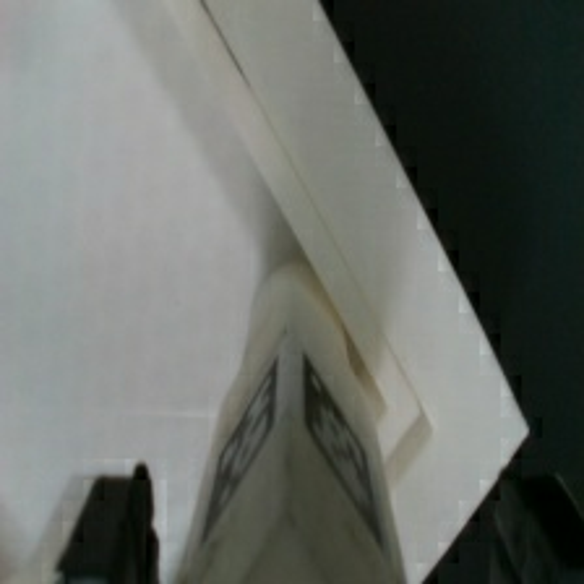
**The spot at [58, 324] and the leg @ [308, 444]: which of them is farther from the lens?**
It's the spot at [58, 324].

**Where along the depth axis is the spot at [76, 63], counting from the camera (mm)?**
Depth: 127 mm.

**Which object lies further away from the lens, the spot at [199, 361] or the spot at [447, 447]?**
The spot at [199, 361] is further away.

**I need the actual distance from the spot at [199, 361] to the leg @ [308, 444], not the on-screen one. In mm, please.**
79 mm or so.

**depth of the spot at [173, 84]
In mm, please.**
That's 128 mm.

